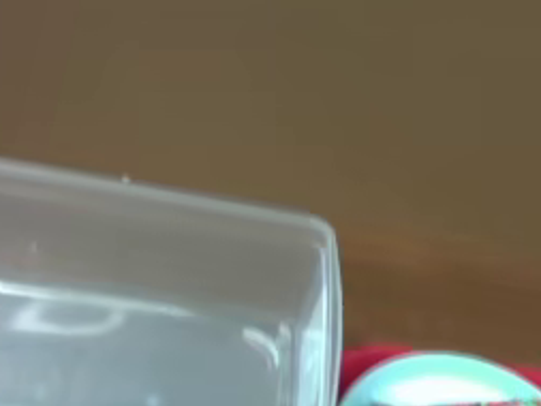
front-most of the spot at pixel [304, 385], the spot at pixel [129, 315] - the spot at pixel [304, 385]
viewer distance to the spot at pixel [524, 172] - 0.602 m
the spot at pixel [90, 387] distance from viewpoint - 0.465 m
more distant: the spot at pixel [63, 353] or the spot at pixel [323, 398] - the spot at pixel [63, 353]
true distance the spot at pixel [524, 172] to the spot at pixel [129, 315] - 0.354 m
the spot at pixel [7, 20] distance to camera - 0.589 m
